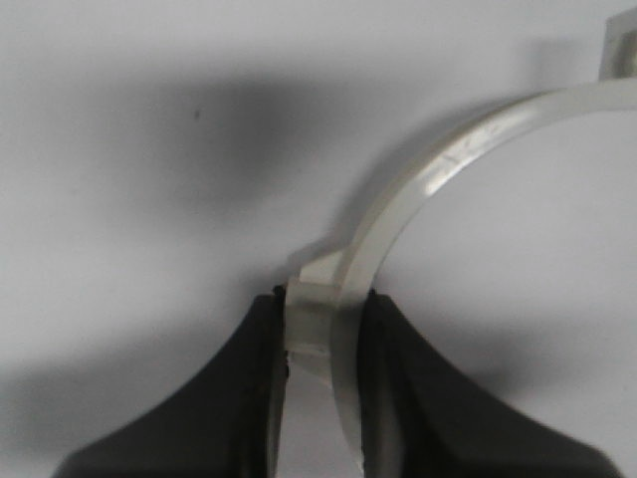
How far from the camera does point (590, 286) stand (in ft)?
0.499

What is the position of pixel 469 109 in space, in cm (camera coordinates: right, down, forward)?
(4.2, -3.0, 13.7)

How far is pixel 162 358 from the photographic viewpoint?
4.91 inches

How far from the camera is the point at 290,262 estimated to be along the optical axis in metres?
0.131

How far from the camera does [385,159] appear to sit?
13.3 cm

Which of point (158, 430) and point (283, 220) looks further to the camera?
point (283, 220)

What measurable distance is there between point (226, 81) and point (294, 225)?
40 mm

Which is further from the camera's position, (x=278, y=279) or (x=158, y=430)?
(x=278, y=279)

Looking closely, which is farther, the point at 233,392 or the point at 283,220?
the point at 283,220

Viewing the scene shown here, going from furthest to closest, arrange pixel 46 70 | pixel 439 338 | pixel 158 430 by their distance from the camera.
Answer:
pixel 439 338, pixel 46 70, pixel 158 430

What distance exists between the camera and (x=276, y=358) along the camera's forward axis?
10.7 centimetres

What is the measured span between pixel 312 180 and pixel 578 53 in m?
0.087

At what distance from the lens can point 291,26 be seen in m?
0.125

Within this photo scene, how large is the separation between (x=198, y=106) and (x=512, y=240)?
96mm

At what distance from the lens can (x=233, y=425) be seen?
2.58 inches

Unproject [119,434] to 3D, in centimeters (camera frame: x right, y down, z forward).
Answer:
(-2.6, 2.8, 6.3)

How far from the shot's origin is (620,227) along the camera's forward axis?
15.3 cm

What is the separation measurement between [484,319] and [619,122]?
0.237 feet

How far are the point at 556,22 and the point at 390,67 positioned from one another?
5.1 centimetres

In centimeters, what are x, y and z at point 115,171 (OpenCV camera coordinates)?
(-4.9, -1.1, 11.8)

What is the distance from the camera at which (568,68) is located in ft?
0.467

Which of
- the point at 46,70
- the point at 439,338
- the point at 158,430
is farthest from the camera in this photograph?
the point at 439,338
